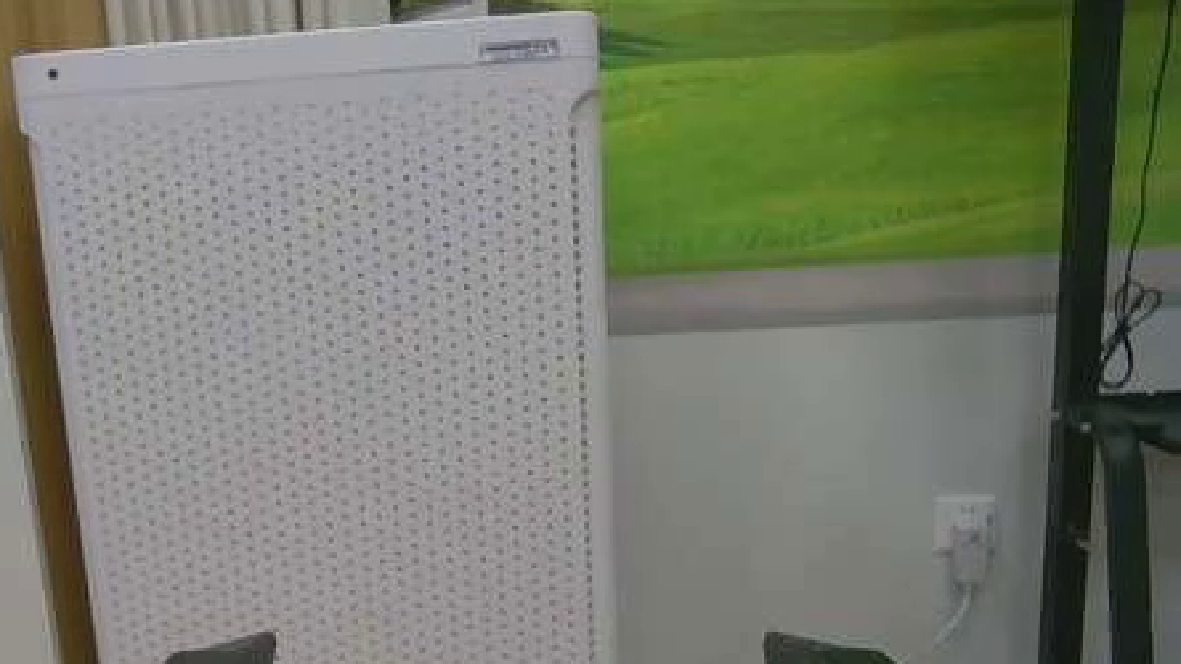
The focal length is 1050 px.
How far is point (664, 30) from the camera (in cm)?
140.2
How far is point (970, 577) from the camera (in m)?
1.482
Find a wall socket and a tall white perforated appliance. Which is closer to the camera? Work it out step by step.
Wall socket: pixel (956, 511), depth ≈ 149.0 cm
Tall white perforated appliance: pixel (325, 272), depth ≈ 99.1 cm
Depths: 99.1 < 149.0
Answer: tall white perforated appliance
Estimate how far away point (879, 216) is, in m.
1.423
